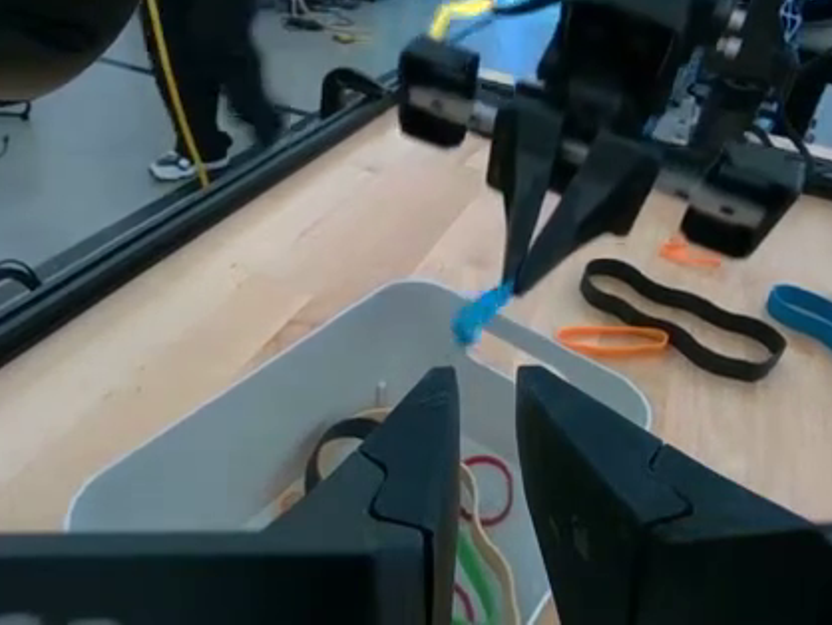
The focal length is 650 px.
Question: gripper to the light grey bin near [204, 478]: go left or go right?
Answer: left

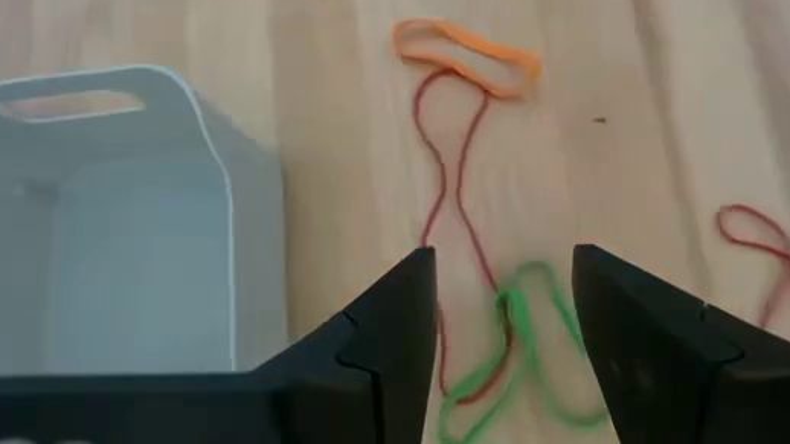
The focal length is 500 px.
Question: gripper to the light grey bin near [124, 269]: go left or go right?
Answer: left

